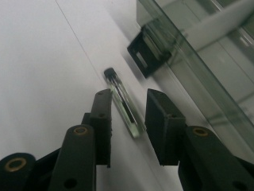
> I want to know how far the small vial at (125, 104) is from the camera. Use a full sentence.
From the viewpoint of this photo, the small vial at (125, 104) is 12.3 cm away.
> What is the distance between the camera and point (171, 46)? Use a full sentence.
From the viewpoint of this photo, point (171, 46) is 10.0 cm away.
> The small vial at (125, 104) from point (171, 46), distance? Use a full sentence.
The estimated distance from point (171, 46) to the small vial at (125, 104) is 4.9 cm.
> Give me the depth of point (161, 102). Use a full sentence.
The camera is separated from point (161, 102) by 8.4 cm.
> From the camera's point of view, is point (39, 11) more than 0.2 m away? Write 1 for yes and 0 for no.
0
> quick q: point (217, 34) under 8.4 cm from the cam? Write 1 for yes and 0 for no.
0
